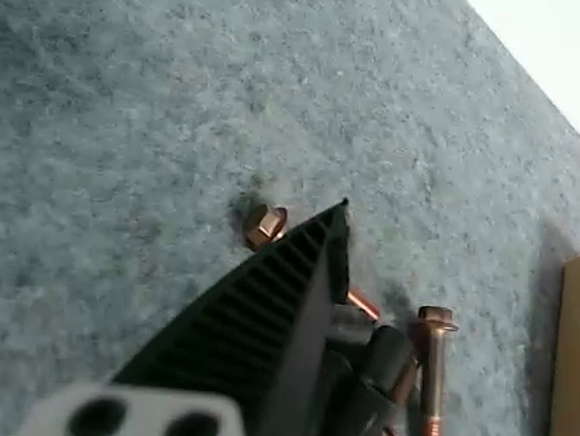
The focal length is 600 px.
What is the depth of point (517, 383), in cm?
31.6
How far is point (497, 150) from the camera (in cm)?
40.4
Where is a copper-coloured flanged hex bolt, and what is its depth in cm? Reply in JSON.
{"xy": [265, 223], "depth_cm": 22.1}
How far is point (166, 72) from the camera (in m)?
0.232
